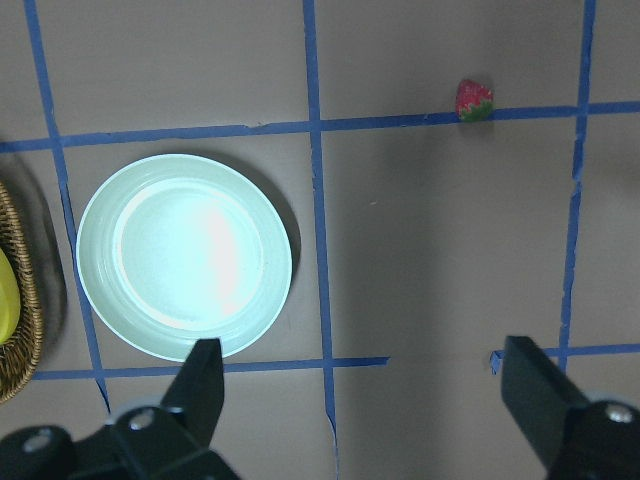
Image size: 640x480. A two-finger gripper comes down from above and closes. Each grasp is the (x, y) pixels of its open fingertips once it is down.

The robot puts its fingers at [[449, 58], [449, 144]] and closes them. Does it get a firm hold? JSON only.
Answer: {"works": false, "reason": "slips"}

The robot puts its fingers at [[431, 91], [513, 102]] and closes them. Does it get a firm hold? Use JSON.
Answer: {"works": true}

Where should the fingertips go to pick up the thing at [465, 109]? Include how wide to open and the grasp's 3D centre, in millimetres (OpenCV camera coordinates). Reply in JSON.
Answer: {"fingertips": [[443, 101], [498, 101]], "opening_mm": 47, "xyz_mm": [124, -119, 407]}

